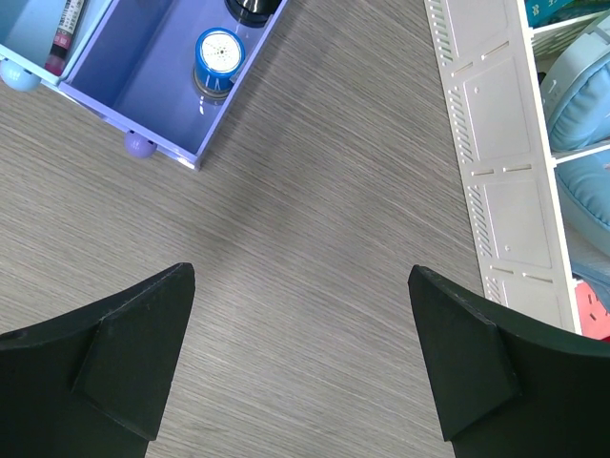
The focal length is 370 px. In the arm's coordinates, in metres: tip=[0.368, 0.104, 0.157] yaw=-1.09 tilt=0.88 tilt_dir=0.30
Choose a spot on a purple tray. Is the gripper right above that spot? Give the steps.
Purple tray: at (132, 73)
Going straight down, the gripper lands at: (264, 249)
Offset right in the picture ≈ -0.093 m
Offset up in the picture ≈ 0.123 m
Picture right, in the arm's axes = (cos(yaw), sin(yaw)) = (cos(-1.09), sin(-1.09)) = (0.462, -0.887)
Picture up, in the arm's axes = (-sin(yaw), cos(yaw)) = (0.887, 0.462)
Move = offset right × picture right + offset up × picture up = -0.093 × (0.462, -0.887) + 0.123 × (0.887, 0.462) = (0.066, 0.139) m
Target = tip + move = (0.368, 0.104) + (0.066, 0.139) = (0.434, 0.243) m
Length of the move = √(0.066² + 0.139²) = 0.154 m
Lined up (within 0.02 m)? 0.154 ≥ 0.02, so no
